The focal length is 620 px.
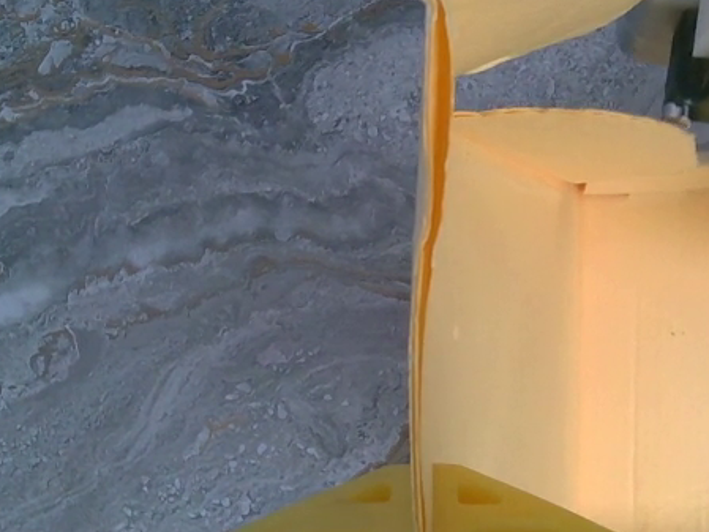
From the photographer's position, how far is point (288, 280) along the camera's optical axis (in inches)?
9.33

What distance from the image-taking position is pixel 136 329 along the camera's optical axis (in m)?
0.244

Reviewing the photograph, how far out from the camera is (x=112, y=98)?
0.810ft

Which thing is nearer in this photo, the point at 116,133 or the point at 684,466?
the point at 684,466

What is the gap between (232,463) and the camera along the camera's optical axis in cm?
23.9

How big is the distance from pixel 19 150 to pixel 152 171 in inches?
2.11

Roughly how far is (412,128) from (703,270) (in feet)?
0.372

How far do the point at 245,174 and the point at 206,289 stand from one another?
46 mm

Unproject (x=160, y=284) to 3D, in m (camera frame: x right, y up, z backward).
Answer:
(-0.073, -0.007, -0.243)

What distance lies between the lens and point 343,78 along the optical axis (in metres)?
0.235

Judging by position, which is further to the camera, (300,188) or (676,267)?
(300,188)

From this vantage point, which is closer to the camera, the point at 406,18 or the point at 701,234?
the point at 701,234

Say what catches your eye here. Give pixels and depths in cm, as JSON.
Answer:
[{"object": "box", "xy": [659, 411], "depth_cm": 19.9}]

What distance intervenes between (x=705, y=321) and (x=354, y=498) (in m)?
0.165

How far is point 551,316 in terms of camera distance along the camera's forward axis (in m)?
0.183

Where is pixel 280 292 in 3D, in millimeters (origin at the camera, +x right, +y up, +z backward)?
(-27, -10, -237)

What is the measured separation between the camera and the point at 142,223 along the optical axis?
24.5 cm

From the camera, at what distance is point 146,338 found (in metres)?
0.244
